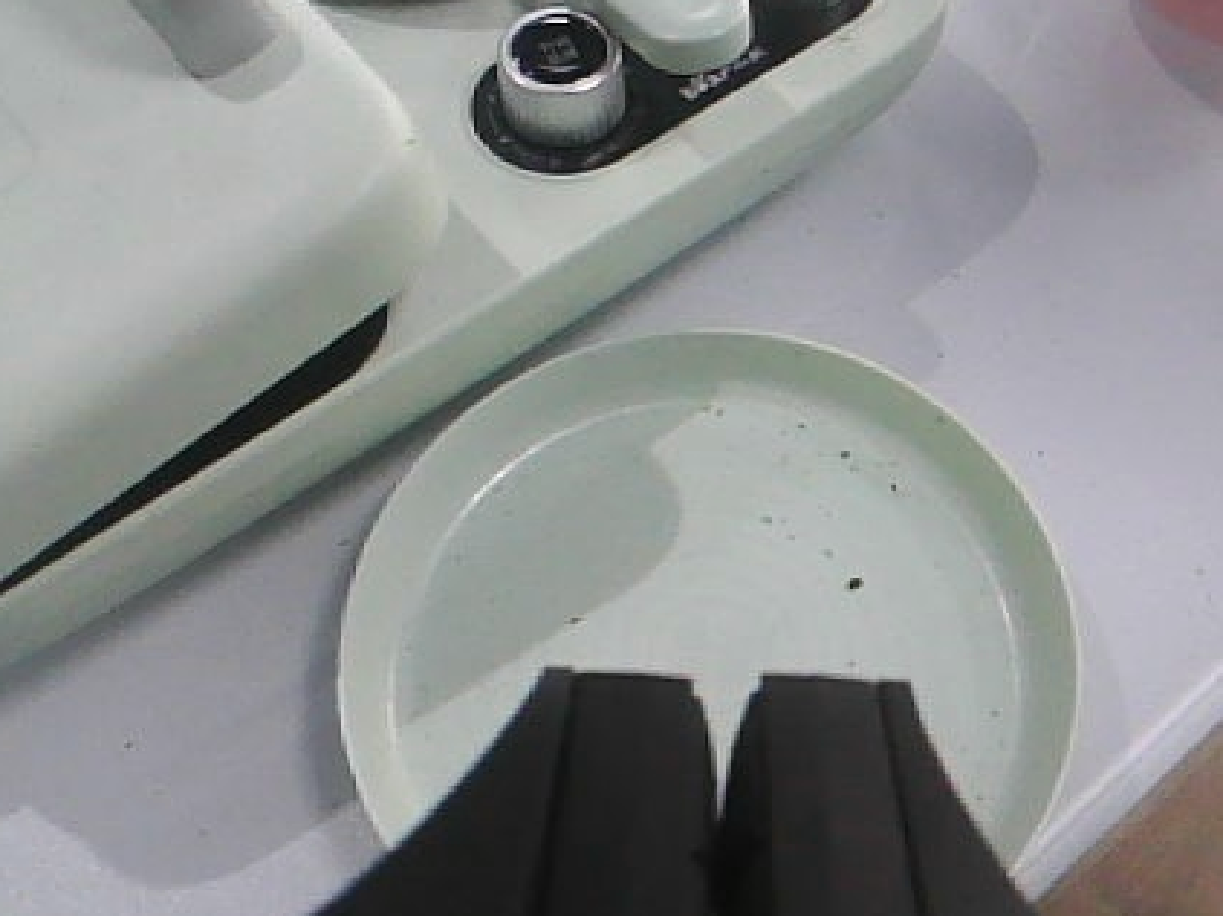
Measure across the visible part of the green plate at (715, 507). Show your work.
Real size ≈ 18.5 cm
Edge pixels: (352, 579), (1069, 603)
Apparent size = √((1069 − 352)² + (603 − 579)²) = 717 px
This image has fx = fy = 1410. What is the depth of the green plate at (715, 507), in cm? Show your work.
Depth = focal length × real size / apparent size = 1410 × 18.5 / 717 = 36.4 cm
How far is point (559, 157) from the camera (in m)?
0.383
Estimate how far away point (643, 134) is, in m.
0.389
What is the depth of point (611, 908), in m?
0.084
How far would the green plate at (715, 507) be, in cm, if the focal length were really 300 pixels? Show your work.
Depth = focal length × real size / apparent size = 300 × 18.5 / 717 = 7.7 cm
